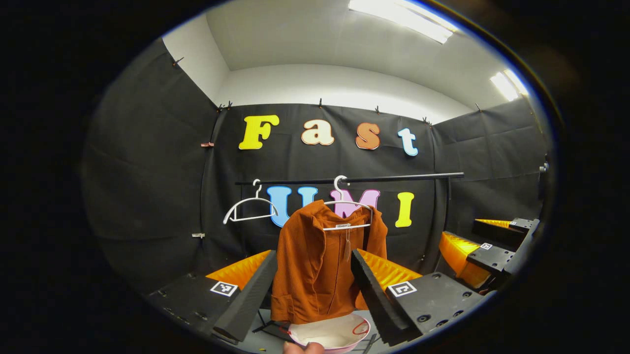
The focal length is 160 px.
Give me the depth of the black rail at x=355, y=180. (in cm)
around 51.0 centimetres
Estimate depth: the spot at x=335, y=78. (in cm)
around 179.1 centimetres
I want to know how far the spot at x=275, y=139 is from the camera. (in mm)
around 1094 millimetres
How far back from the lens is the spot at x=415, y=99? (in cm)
around 170.6 centimetres
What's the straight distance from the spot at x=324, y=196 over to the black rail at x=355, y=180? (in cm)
around 55.0 centimetres
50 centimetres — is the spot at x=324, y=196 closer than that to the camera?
no
